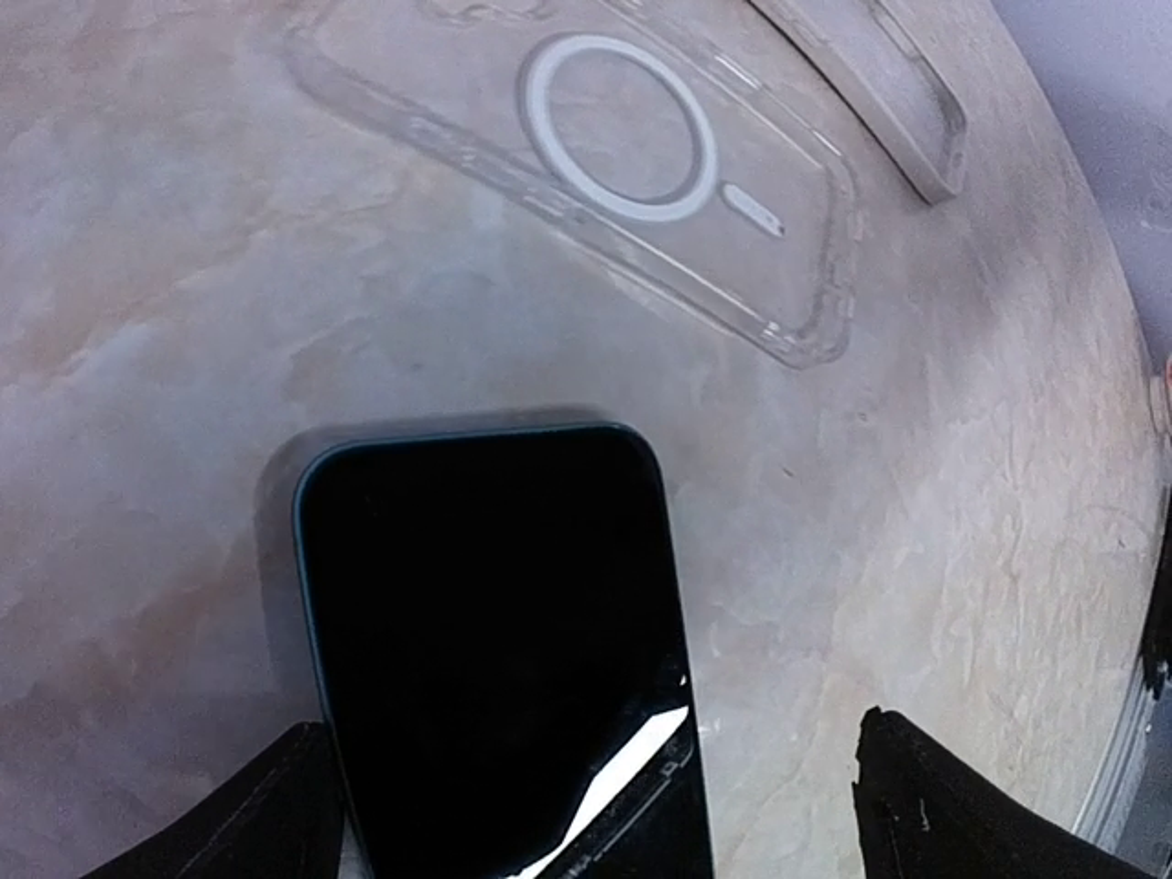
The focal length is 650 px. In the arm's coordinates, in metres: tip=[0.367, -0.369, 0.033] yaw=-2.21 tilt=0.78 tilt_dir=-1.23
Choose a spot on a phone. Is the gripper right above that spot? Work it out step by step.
Phone: pixel (489, 590)
Going straight down, the gripper lands at: (548, 734)
Offset right in the image ~ -0.010 m
Offset up in the image ~ 0.027 m
Image right, in the arm's axes = (cos(yaw), sin(yaw)) = (cos(-2.21), sin(-2.21)) = (-0.597, -0.803)
Image up, in the arm's axes = (-sin(yaw), cos(yaw)) = (0.803, -0.597)
Move = offset right * image right + offset up * image up = -0.010 * (-0.597, -0.803) + 0.027 * (0.803, -0.597) = (0.028, -0.008) m
Goal = tip + move = (0.367, -0.369) + (0.028, -0.008) = (0.395, -0.377) m
Distance to move = sqrt(0.028**2 + (-0.008)**2) = 0.029 m
Lined up (within 0.02 m)? 0.029 >= 0.02, so no
